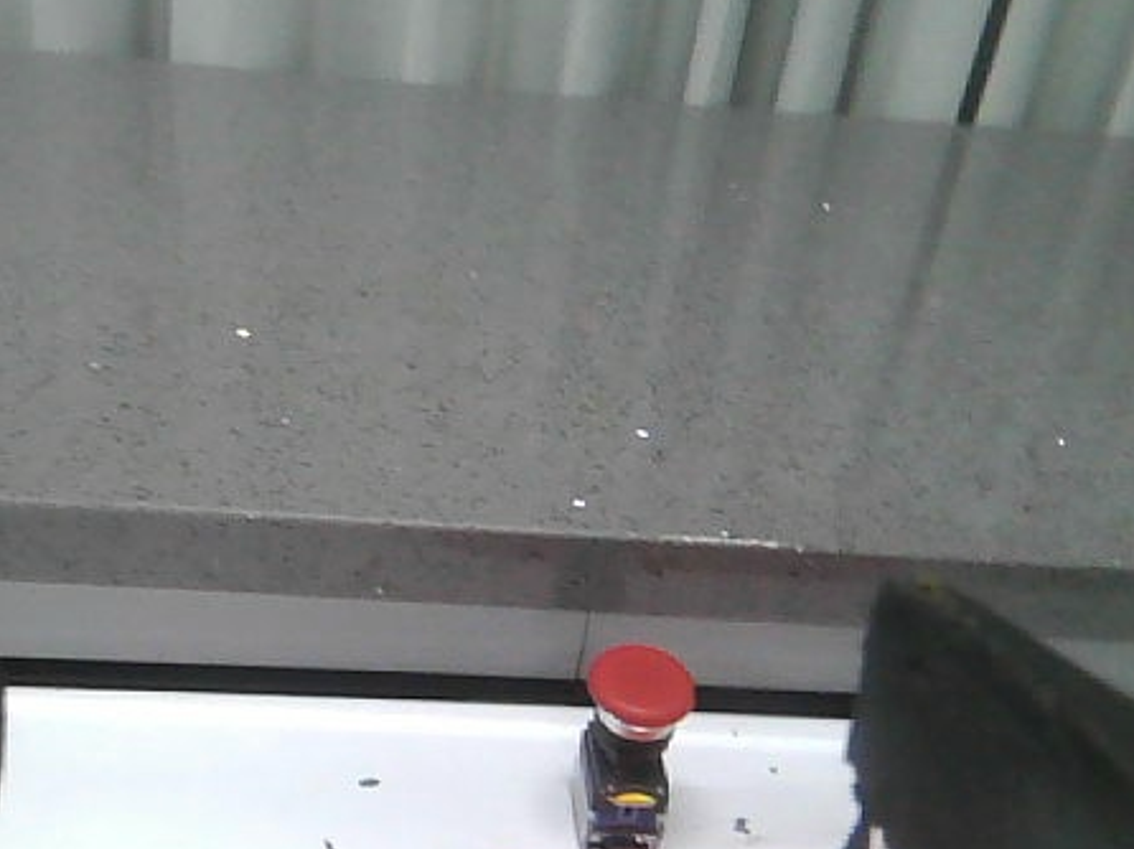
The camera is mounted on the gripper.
5 centimeters wide hole, the red button pass or not Answer: Yep
Can you tell how far the red button is from the camera? Use cm. Answer: 45.1 centimeters.
